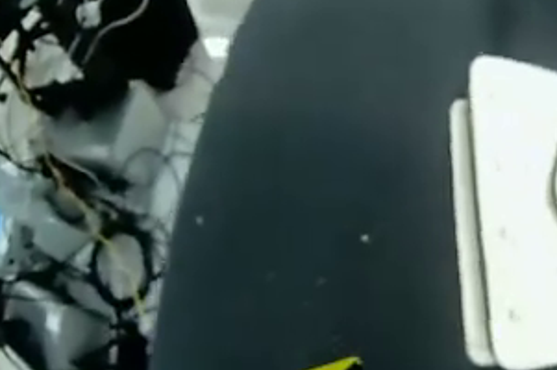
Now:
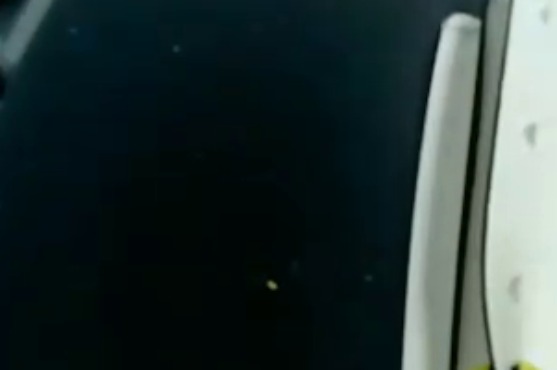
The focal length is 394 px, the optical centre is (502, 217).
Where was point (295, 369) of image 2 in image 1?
[380, 280]
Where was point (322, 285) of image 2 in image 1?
[394, 237]
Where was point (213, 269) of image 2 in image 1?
[336, 234]
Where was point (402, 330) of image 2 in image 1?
[439, 257]
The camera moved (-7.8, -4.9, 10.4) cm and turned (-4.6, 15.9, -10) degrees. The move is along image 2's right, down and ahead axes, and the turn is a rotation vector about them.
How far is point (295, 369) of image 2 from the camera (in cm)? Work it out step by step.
Match in image 1: (380, 280)
Lens distortion: too large to triangulate
Depth ~ 11.2 cm
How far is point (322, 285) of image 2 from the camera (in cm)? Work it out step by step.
Match in image 1: (394, 237)
Lens distortion: too large to triangulate
Depth ~ 12.3 cm
